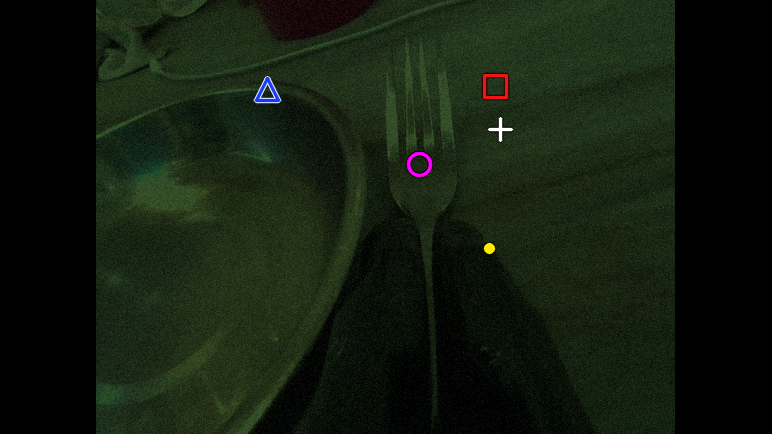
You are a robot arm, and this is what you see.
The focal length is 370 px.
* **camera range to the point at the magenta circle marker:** 12.8 cm
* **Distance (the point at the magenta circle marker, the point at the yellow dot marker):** 5.7 cm
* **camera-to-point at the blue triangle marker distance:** 14.1 cm
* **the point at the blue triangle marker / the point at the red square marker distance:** 9.2 cm
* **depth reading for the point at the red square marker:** 15.2 cm
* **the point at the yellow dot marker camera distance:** 7.7 cm
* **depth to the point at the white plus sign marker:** 13.3 cm
